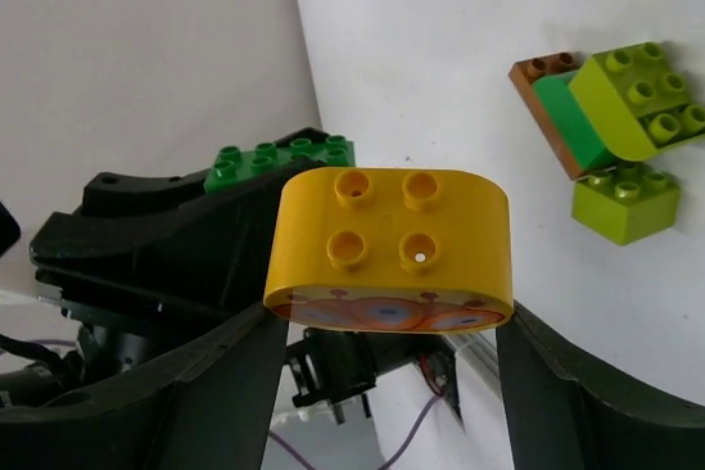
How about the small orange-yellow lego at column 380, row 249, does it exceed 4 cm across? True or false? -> True.
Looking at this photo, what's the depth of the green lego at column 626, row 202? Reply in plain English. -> From the lens, the green lego at column 626, row 202 is about 20.6 cm away.
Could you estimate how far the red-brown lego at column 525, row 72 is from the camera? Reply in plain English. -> From the viewpoint of this photo, the red-brown lego at column 525, row 72 is 23.7 cm away.
